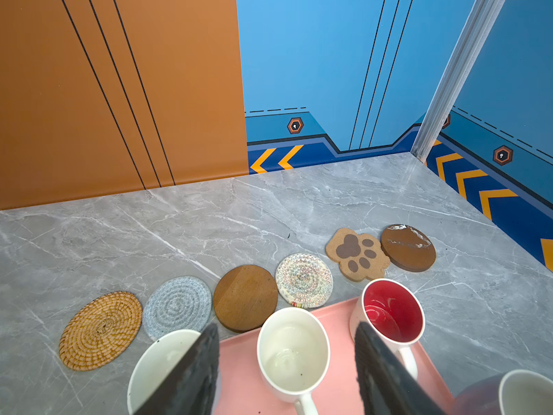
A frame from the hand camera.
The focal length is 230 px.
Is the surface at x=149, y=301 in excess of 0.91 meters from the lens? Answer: No.
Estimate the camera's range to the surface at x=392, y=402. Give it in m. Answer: 0.06 meters.
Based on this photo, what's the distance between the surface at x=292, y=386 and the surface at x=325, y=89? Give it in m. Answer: 0.58 meters.
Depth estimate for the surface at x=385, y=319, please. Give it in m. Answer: 0.37 meters.
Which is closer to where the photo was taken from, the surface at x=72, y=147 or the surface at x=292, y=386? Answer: The surface at x=292, y=386.
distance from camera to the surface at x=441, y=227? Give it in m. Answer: 0.53 meters.
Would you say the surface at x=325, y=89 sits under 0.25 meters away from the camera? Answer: No.
